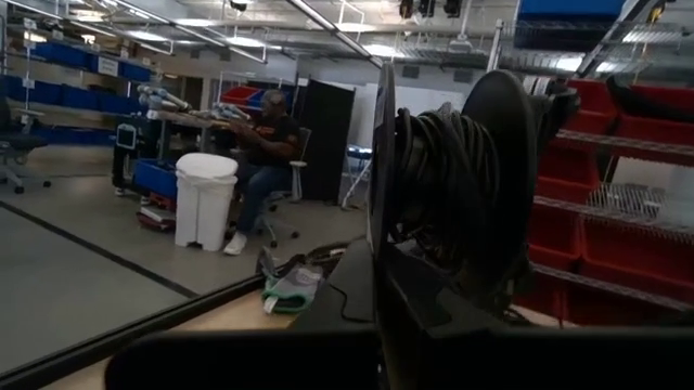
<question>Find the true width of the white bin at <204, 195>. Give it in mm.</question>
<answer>~400 millimeters</answer>
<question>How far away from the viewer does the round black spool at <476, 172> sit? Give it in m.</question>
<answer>~0.112 meters</answer>
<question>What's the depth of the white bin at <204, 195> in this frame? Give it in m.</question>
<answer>~2.676 meters</answer>
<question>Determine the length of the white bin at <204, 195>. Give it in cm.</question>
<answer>~72.6 centimeters</answer>
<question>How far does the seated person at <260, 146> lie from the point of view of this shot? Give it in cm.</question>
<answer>~303.2 centimeters</answer>
